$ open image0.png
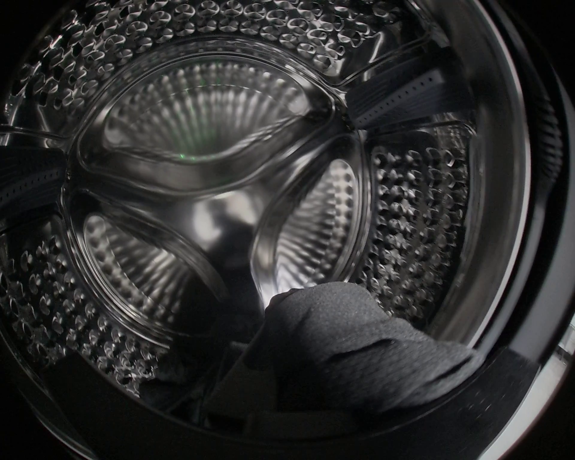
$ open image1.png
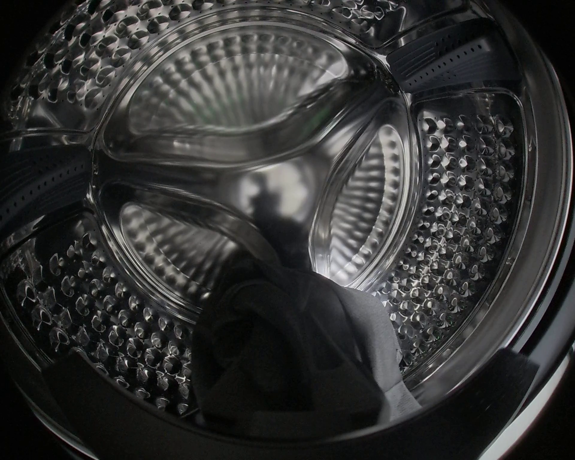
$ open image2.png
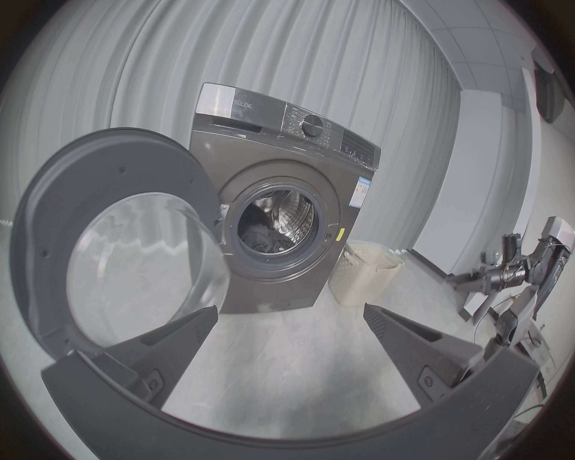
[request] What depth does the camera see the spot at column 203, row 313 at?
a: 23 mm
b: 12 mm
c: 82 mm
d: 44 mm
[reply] c
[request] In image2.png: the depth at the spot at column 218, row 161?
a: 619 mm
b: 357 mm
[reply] b
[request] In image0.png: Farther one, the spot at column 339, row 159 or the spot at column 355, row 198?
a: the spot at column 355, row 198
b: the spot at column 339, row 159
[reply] a
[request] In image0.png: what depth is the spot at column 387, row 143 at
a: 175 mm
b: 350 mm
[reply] a
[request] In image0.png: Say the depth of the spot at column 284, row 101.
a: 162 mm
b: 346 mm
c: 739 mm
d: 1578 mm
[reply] a
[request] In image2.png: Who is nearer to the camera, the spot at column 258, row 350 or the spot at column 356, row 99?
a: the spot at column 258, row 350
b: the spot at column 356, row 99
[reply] a
